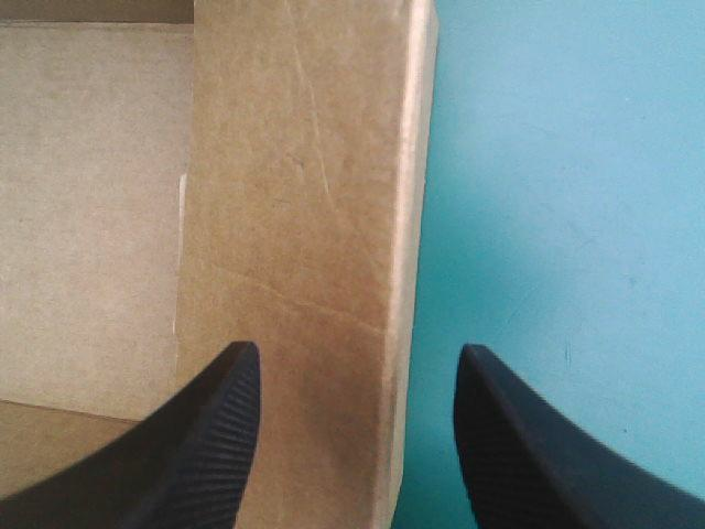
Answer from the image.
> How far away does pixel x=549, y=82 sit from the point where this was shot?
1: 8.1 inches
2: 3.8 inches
1
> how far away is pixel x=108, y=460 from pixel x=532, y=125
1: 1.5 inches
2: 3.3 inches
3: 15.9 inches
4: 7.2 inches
4
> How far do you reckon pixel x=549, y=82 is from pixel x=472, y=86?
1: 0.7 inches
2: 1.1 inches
2
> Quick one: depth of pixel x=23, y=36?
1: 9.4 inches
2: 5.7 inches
1
